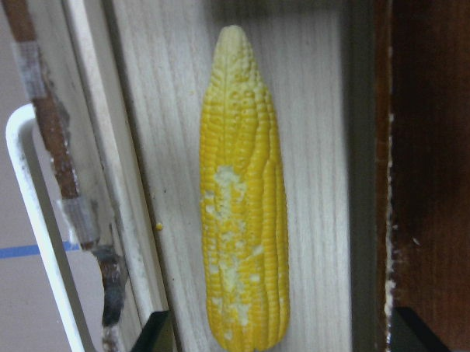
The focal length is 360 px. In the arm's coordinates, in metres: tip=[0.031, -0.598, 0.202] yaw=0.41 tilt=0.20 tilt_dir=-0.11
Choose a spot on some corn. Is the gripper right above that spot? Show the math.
Corn: at (242, 188)
Going straight down, the gripper lands at: (262, 280)
Offset right in the image ≈ -0.009 m
Offset up in the image ≈ 0.051 m
Image right, in the arm's axes = (cos(yaw), sin(yaw)) = (cos(0.41), sin(0.41)) = (0.917, 0.399)
Image up, in the arm's axes = (-sin(yaw), cos(yaw)) = (-0.399, 0.917)
Move = offset right × image right + offset up × image up = -0.009 × (0.917, 0.399) + 0.051 × (-0.399, 0.917) = (-0.029, 0.043) m
Goal = tip + move = (0.031, -0.598) + (-0.029, 0.043) = (0.002, -0.555) m
Distance to move = √((-0.029)² + 0.043²) = 0.052 m
Lined up (within 0.02 m)? 0.052 ≥ 0.02, so no
